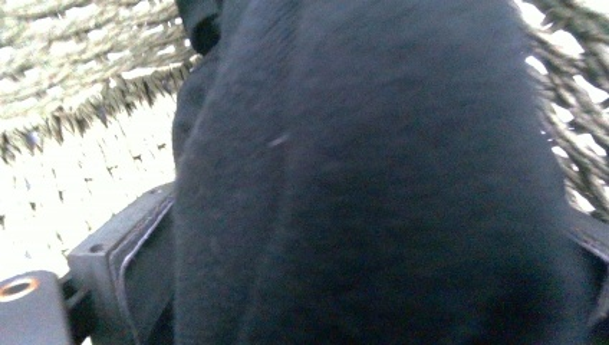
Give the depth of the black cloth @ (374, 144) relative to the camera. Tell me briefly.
Roughly 5 cm.
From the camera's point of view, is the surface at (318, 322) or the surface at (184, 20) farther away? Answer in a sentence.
The surface at (184, 20) is more distant.
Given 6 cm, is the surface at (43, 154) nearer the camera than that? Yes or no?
No.
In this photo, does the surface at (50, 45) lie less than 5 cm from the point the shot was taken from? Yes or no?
No.
